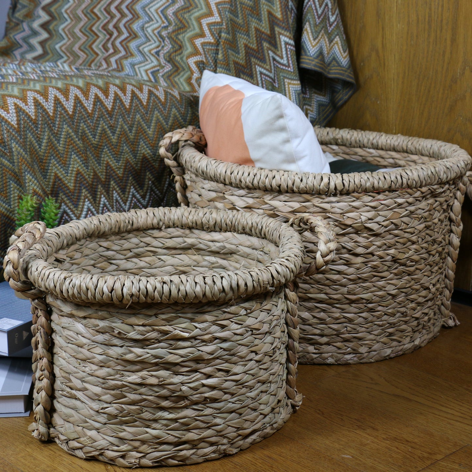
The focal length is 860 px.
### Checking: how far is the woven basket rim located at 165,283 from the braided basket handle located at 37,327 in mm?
209 mm

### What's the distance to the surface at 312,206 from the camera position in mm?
1281 mm

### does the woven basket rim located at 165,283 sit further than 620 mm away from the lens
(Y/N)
Y

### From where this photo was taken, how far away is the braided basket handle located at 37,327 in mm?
1131 mm

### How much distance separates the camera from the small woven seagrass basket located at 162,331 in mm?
1059 mm

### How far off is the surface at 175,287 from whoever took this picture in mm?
1032 mm

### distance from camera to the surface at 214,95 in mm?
1475 mm

